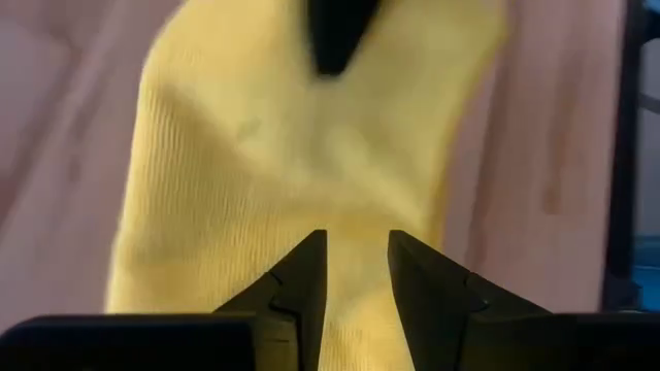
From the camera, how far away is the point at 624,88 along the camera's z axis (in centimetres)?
23.7

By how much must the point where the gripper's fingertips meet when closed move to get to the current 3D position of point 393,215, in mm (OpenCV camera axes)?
(22, -5, 69)

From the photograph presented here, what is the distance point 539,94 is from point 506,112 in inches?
1.23

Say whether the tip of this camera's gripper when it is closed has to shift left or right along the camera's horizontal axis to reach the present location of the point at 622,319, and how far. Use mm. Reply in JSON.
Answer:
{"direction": "right", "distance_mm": 21}

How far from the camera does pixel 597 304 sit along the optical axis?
0.20m

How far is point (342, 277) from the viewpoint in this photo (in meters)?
0.17

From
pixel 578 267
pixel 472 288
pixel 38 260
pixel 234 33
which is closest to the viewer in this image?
pixel 472 288

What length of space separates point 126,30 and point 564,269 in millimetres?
282

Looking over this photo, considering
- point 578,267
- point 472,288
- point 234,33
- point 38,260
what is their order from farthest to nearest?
point 578,267 > point 234,33 > point 38,260 > point 472,288

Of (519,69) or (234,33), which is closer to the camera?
(234,33)

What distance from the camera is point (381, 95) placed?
191mm

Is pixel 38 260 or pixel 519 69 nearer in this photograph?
pixel 38 260

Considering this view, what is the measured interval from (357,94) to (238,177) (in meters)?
0.08

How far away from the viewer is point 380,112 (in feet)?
0.62

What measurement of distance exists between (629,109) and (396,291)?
0.25m

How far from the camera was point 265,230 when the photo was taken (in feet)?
0.55

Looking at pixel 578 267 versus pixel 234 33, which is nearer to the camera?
pixel 234 33

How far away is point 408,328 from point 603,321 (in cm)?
5.7

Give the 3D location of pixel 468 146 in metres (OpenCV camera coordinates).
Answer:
(0.083, -0.025, 0.202)

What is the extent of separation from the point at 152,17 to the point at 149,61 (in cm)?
2.8

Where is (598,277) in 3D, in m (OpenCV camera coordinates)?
(0.166, 0.055, 0.206)

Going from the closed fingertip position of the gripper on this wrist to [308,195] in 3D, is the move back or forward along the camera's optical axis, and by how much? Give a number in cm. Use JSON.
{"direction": "forward", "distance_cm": 6.3}

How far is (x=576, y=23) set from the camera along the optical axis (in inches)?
9.36

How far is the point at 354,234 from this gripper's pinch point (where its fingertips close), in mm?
62

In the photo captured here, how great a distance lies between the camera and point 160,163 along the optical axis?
16.0 cm

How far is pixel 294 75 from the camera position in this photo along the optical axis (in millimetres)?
181

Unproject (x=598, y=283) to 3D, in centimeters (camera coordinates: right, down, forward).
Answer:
(16.5, 5.9, 20.5)
